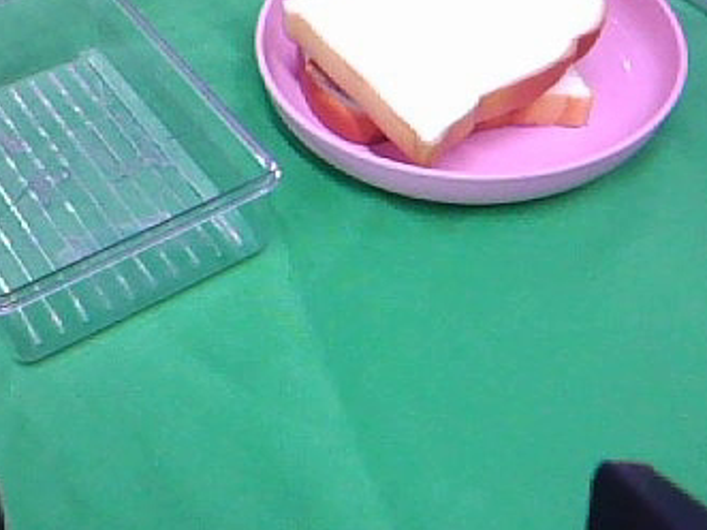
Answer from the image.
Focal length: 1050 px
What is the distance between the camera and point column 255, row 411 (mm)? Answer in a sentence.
Point column 255, row 411 sits about 418 millimeters away.
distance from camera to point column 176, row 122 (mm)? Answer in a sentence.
Point column 176, row 122 sits about 511 millimeters away.
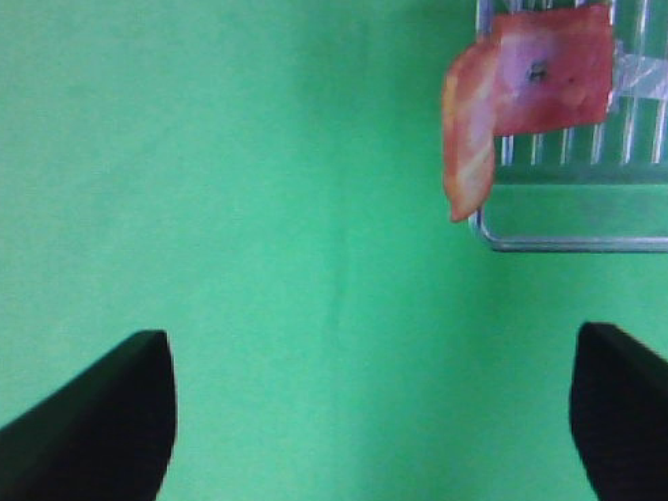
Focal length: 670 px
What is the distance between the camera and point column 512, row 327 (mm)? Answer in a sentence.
Point column 512, row 327 sits about 280 millimeters away.
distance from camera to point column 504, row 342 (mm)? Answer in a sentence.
Point column 504, row 342 sits about 283 millimeters away.
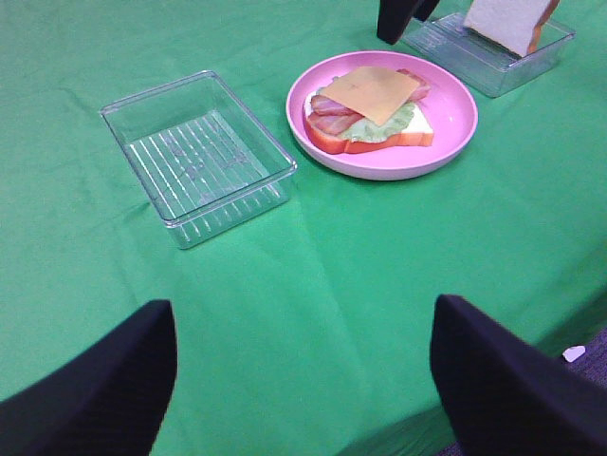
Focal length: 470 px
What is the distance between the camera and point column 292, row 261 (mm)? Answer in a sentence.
Point column 292, row 261 sits about 426 millimeters away.
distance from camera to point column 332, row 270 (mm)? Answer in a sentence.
Point column 332, row 270 sits about 420 millimeters away.
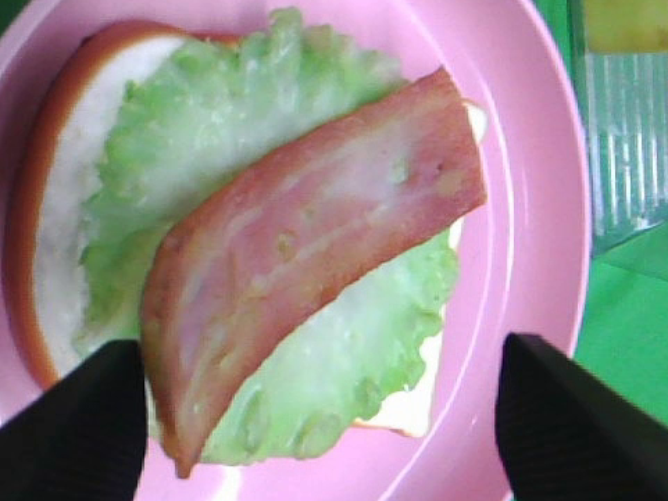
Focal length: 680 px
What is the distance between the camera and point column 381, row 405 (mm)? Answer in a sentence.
Point column 381, row 405 sits about 207 millimeters away.
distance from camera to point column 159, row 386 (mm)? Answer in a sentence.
Point column 159, row 386 sits about 140 millimeters away.
